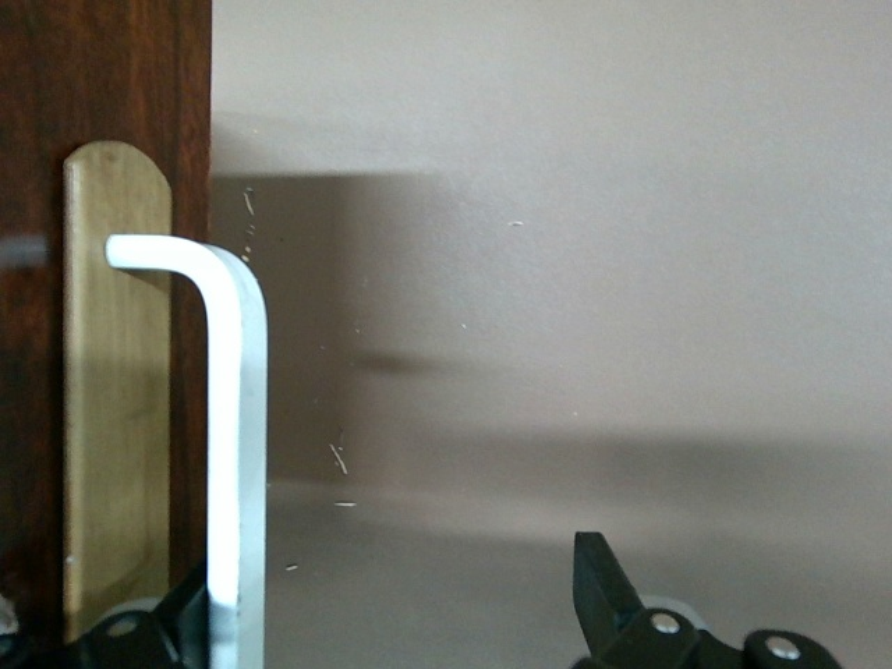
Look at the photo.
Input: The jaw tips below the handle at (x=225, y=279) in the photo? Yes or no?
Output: Yes
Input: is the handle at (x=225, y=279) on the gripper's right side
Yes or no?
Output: No
